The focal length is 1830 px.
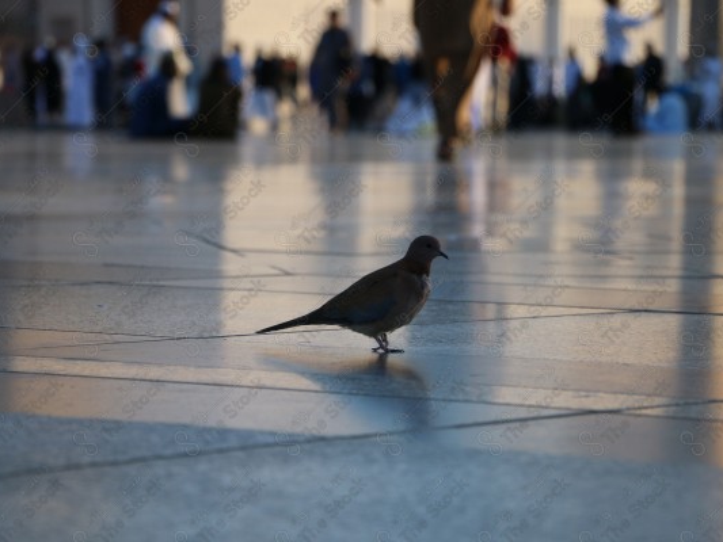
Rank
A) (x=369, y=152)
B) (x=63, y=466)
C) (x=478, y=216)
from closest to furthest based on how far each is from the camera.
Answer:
(x=63, y=466) < (x=478, y=216) < (x=369, y=152)

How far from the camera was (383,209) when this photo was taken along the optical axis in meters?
11.2

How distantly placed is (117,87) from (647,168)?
19.0 metres

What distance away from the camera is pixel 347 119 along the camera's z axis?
34097 mm

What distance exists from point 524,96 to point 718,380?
1249 inches

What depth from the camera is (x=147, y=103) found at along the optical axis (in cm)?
2551

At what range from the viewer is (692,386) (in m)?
4.70

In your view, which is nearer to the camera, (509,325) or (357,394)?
(357,394)

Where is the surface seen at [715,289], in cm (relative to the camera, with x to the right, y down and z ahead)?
(136, 7, 699)

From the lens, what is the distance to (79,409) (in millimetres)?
4240

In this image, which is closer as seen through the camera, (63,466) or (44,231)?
(63,466)

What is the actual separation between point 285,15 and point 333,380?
41372 mm

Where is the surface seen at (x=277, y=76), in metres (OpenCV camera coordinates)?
(-1.76, -4.07, 38.27)

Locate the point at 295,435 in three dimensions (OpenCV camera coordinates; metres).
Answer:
(-0.14, 0.36, 3.94)

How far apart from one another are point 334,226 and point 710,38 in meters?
28.5

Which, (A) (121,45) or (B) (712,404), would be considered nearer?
(B) (712,404)

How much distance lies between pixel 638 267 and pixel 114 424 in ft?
13.7

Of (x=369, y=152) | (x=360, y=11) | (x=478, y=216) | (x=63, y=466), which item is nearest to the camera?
(x=63, y=466)

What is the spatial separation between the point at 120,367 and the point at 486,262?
10.8ft

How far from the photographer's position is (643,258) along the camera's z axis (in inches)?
326

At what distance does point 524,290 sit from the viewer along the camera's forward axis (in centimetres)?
683

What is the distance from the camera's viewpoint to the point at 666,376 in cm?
488

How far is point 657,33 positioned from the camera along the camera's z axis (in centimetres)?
5090
